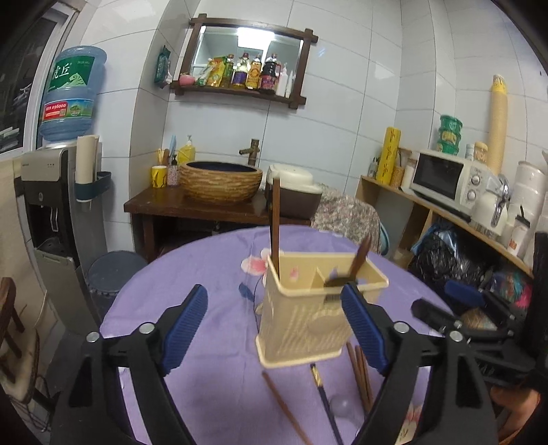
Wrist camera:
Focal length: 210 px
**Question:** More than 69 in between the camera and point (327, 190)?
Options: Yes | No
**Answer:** No

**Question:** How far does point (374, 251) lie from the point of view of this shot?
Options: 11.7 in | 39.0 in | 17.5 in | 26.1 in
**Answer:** 39.0 in

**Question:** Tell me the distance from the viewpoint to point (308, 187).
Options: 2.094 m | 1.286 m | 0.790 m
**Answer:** 0.790 m

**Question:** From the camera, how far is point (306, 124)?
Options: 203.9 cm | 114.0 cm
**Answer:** 114.0 cm

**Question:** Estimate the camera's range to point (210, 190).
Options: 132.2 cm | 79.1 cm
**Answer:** 79.1 cm

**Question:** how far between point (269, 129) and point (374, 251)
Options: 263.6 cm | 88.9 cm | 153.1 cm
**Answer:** 88.9 cm

